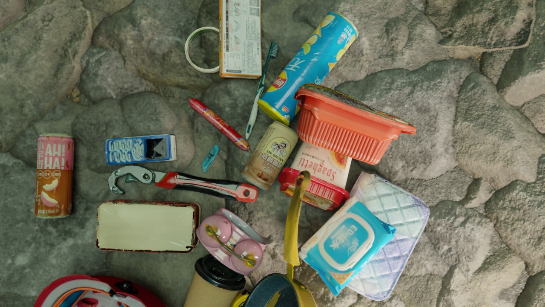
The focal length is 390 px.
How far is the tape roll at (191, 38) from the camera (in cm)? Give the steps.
Edge pixels: (204, 26), (204, 73)
Physical span ≈ 8.7 cm
Apparent span = 73 − 26 = 47 px
Distance from the camera = focal length × physical span ÷ apparent span = 390 × 8.7 ÷ 47 = 72.2 cm
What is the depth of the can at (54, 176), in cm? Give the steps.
Edge pixels: (56, 133), (52, 218)
Physical span ≈ 15.0 cm
Apparent span = √((56 − 52)² + (218 − 133)²) = 85 px
Distance from the camera = focal length × physical span ÷ apparent span = 390 × 15.0 ÷ 85 = 68.8 cm
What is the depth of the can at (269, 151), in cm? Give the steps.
Edge pixels: (288, 126), (253, 184)
Physical span ≈ 12.0 cm
Apparent span = √((288 − 253)² + (184 − 126)²) = 68 px
Distance from the camera = focal length × physical span ÷ apparent span = 390 × 12.0 ÷ 68 = 68.8 cm
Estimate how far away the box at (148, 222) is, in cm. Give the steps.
Edge pixels: (97, 223), (197, 227)
Physical span ≈ 17.5 cm
Apparent span = √((197 − 97)² + (227 − 223)²) = 100 px
Distance from the camera = focal length × physical span ÷ apparent span = 390 × 17.5 ÷ 100 = 68.2 cm
